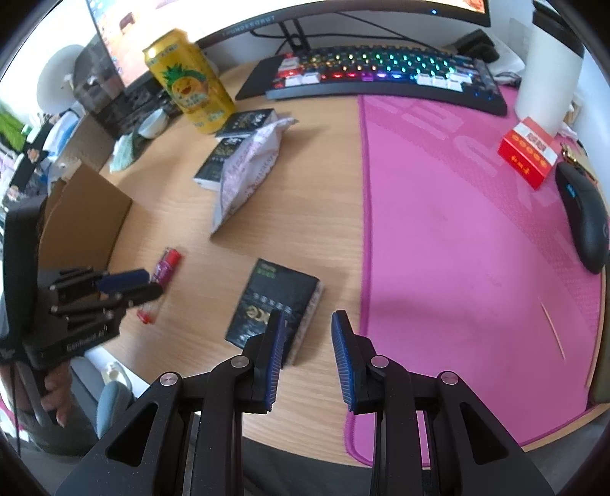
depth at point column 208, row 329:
167mm
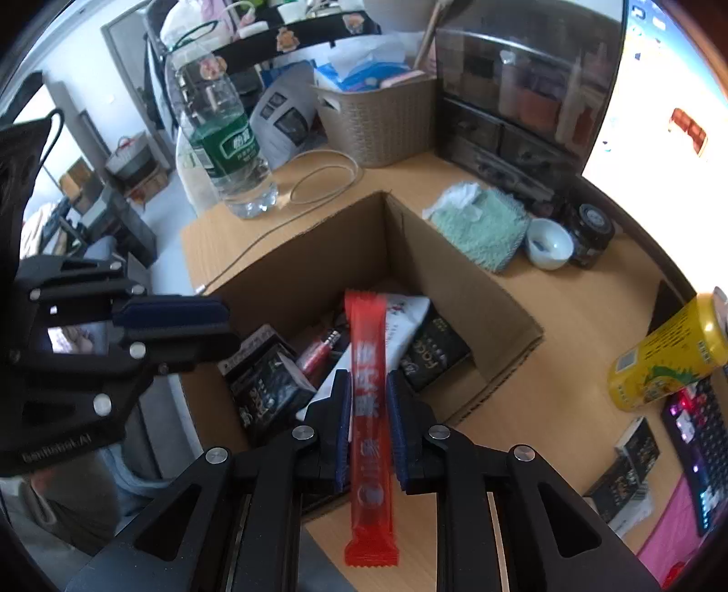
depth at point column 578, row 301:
259mm
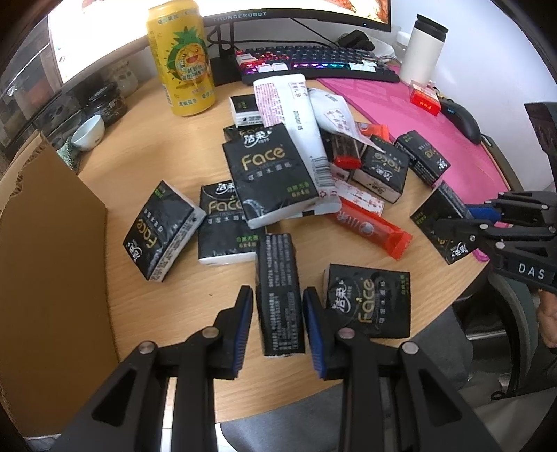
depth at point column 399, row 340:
119mm
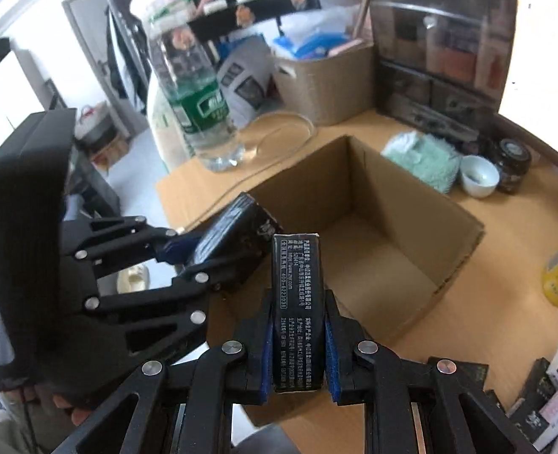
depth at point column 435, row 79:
306mm
